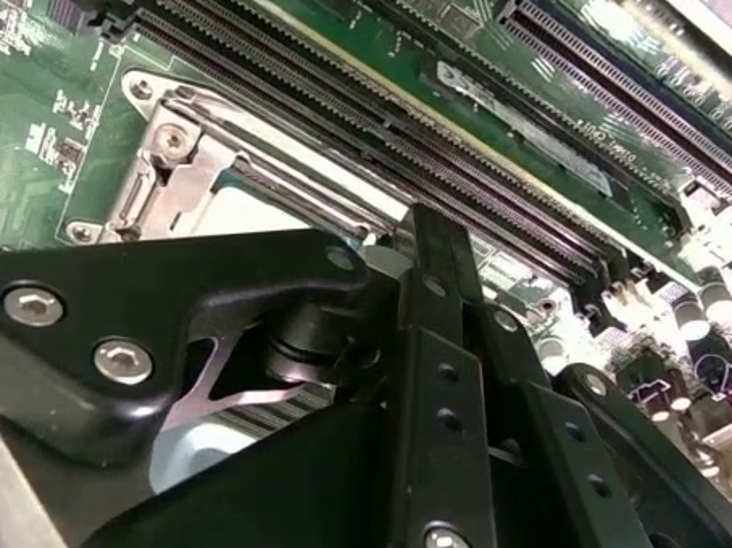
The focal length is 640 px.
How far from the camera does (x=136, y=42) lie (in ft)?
0.494

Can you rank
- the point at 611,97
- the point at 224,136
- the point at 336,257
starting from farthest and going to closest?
the point at 224,136, the point at 611,97, the point at 336,257

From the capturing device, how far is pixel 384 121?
151mm

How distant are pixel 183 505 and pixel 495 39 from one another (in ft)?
0.382

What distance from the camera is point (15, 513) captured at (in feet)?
0.227

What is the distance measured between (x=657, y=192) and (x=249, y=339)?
0.353ft

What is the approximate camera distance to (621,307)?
164 mm

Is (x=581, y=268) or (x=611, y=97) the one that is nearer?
(x=611, y=97)

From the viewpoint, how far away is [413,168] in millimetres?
160

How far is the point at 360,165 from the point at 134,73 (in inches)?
2.27

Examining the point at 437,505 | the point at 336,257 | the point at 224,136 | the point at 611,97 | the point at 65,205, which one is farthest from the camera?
the point at 65,205

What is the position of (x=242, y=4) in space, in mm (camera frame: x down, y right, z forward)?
(-59, -27, 141)

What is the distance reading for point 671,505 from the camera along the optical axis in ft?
0.306

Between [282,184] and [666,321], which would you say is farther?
[666,321]

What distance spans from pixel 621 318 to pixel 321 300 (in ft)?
0.311

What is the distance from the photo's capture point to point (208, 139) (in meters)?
0.157

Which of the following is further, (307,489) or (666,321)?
(666,321)

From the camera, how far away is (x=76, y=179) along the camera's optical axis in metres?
0.179

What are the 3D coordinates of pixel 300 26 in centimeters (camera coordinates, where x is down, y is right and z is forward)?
(-4.2, -1.1, 10.9)

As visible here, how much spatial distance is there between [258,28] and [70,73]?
51 mm

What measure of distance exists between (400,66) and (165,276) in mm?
61

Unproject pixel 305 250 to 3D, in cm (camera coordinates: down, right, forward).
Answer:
(-0.4, -1.0, 10.9)

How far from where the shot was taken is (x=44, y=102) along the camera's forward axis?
16.4 centimetres
